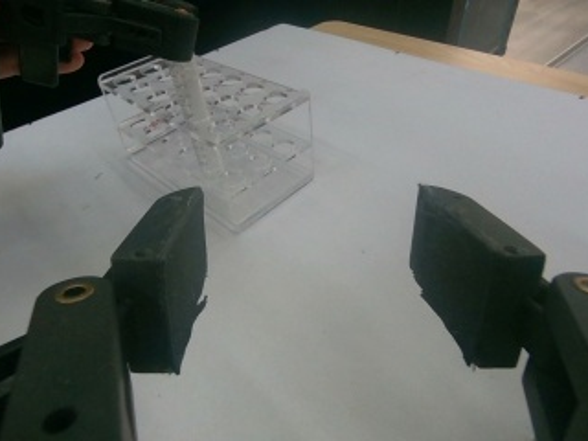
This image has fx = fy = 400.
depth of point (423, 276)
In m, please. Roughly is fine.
Maybe 0.10m.
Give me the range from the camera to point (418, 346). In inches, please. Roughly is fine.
It's 8in away.
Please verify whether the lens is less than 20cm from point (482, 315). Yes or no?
Yes.
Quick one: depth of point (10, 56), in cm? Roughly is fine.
22cm.
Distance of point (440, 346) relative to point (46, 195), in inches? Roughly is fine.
Best guess: 12in.
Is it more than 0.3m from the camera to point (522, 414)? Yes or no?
No.
